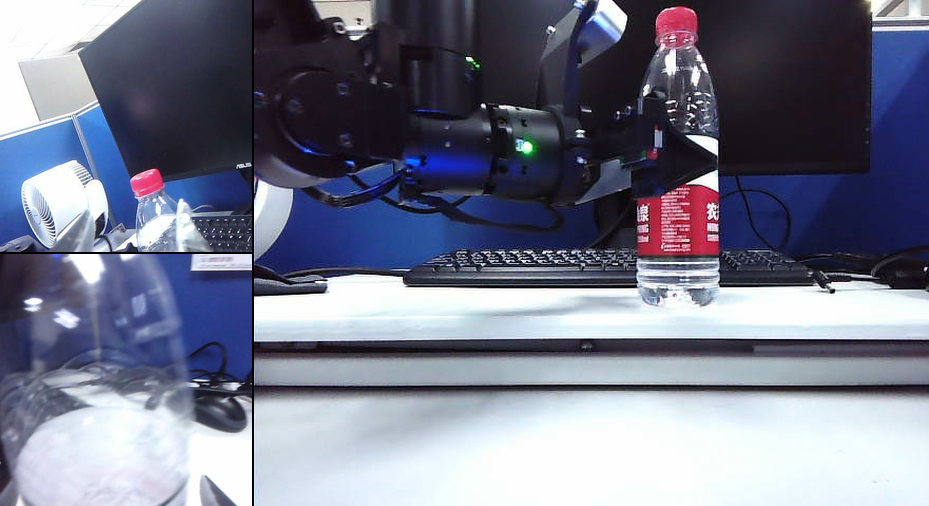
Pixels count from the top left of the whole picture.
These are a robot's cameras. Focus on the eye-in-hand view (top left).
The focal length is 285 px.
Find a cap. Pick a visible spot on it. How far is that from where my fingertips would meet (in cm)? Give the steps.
Where the fingertips would meet: pixel (134, 211), depth ≈ 9.6 cm
Cap: pixel (145, 182), depth ≈ 26.2 cm
Ahead = object depth - fingertip depth = 26.2 - 9.6 = 16.6 cm
Right of the fingertips ≈ -0.5 cm
Down from the fingertips ≈ 3.8 cm
Distance = √(ahead² + right² + down²) = √(16.6² + (-0.5)² + 3.8²) = 17.0 cm
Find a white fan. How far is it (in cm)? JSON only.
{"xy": [57, 202], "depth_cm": 72.2}
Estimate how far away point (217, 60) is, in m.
0.478
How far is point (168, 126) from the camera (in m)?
0.582
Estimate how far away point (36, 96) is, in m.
1.723
